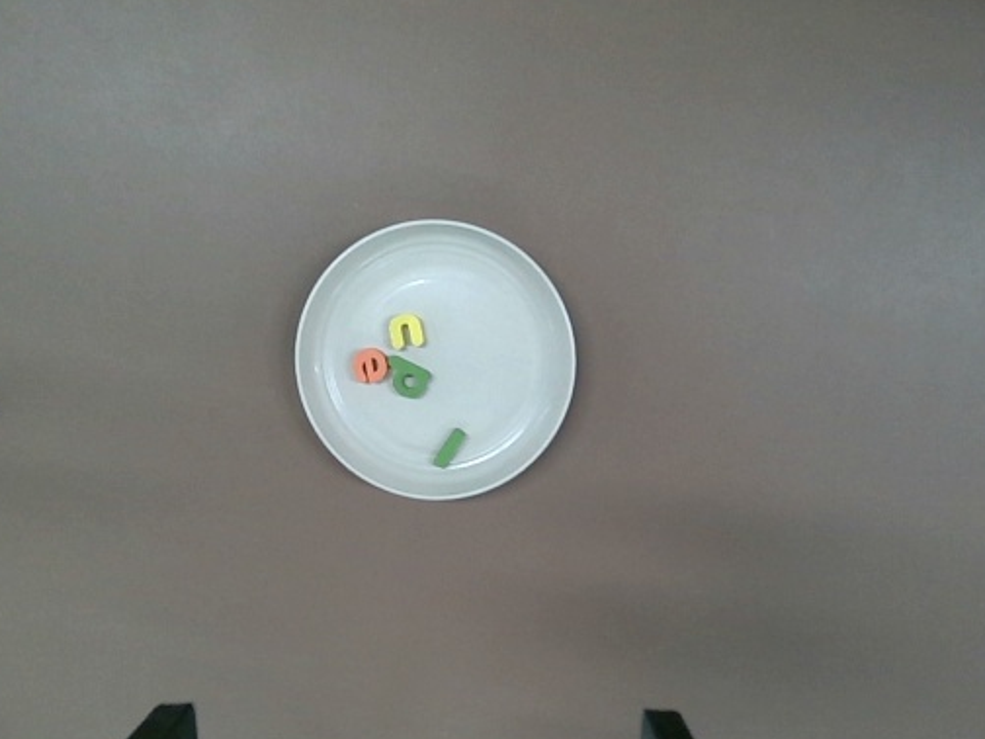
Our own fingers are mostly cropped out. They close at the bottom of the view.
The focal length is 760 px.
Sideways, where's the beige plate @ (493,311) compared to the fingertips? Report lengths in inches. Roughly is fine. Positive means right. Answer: 1
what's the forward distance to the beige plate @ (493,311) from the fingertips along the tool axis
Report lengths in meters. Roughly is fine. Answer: 0.40
